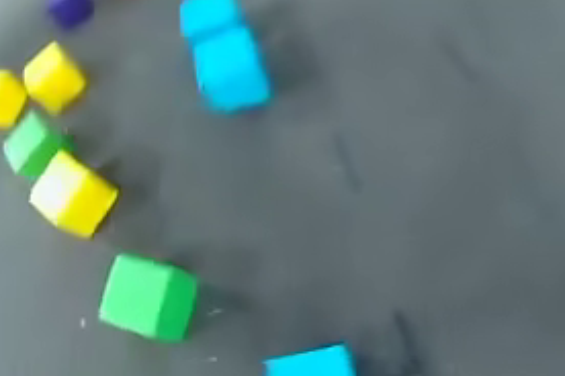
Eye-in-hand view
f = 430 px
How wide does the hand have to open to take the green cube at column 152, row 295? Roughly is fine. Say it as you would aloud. four centimetres
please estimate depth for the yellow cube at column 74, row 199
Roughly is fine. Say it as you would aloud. twenty-one centimetres
